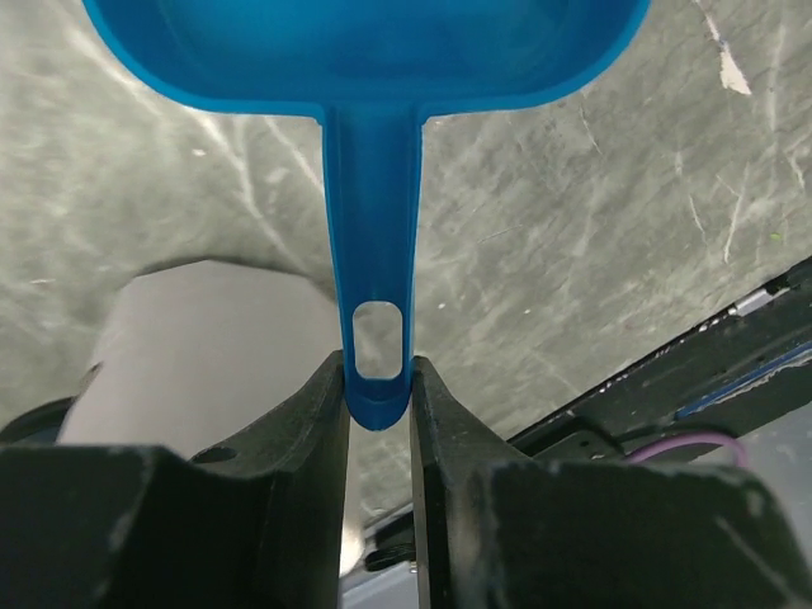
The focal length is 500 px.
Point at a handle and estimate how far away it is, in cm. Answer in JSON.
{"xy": [373, 146], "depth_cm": 9.4}
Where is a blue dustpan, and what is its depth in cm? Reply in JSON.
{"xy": [371, 69], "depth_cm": 9.8}
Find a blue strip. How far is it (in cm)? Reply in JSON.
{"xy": [799, 352], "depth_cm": 28.3}
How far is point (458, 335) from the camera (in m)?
0.26
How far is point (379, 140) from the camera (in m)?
0.09
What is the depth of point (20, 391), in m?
0.26
